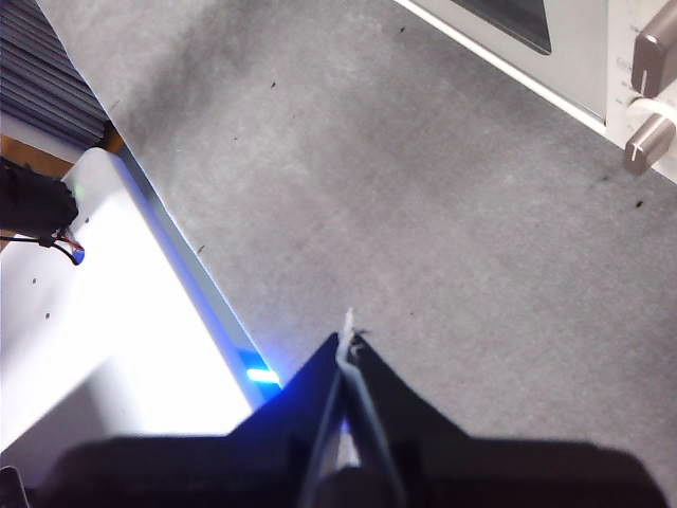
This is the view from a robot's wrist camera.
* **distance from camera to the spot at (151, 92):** 49 centimetres
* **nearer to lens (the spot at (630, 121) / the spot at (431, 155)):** the spot at (630, 121)
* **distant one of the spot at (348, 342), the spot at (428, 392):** the spot at (428, 392)
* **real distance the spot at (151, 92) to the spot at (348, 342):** 46 centimetres
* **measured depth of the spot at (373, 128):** 37 centimetres
